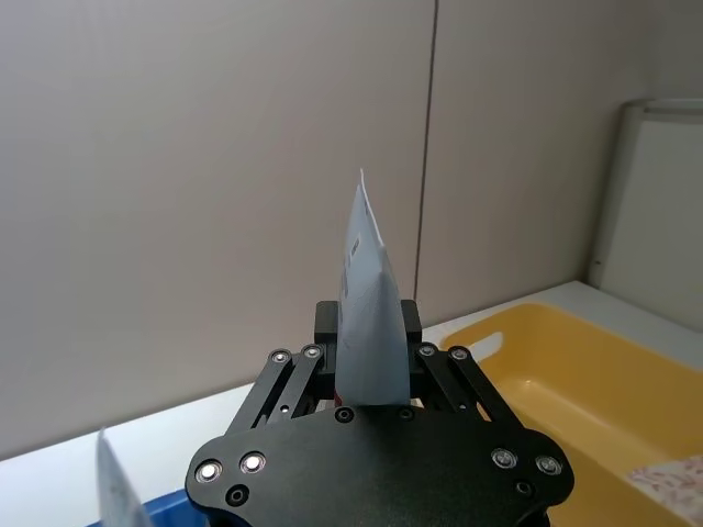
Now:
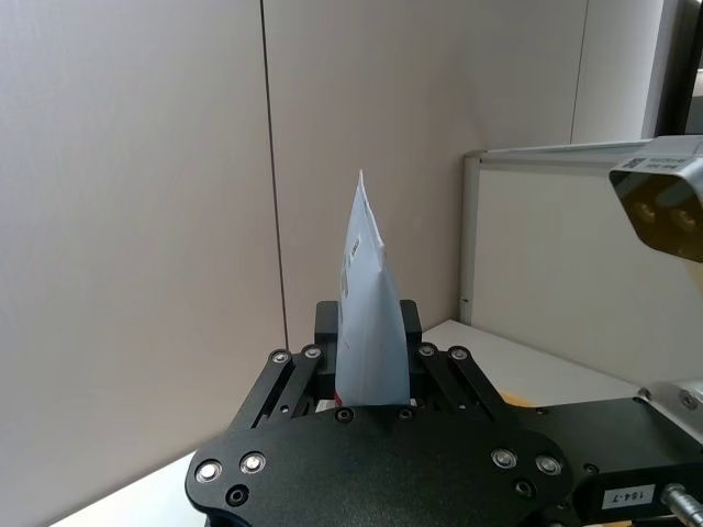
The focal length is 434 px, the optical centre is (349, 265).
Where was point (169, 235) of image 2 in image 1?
[331, 159]
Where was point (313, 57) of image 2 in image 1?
out of view
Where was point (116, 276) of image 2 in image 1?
[285, 192]
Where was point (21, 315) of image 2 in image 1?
[212, 216]
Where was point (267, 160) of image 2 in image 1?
[425, 94]
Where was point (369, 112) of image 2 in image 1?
[531, 49]
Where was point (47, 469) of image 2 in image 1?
[217, 350]
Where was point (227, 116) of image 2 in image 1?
[395, 46]
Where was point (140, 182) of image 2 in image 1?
[313, 106]
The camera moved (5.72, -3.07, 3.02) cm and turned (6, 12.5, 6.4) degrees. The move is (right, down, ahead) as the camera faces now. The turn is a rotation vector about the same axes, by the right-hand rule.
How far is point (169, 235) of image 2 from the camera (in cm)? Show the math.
In image 1: (331, 159)
Lens distortion: small
Without the rotation = (331, 159) rotated by (-6, -12.5, -6.4) degrees = (226, 211)
Disparity in x = 226 − 169 = 57 px
Pixels from centre = 226 − 349 = -123 px
Depth = (focal length × move right − pixels from centre × move ahead) ÷ disparity = (434 × 5.72 − (-123) × 3.02) ÷ 57 = (2482.48 − (-371.46)) ÷ 57 = 2853.94 ÷ 57 = 50.1 cm
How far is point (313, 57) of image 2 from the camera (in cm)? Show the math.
In image 1: out of view, so can't triangulate
Depth ≈ 57.3 cm
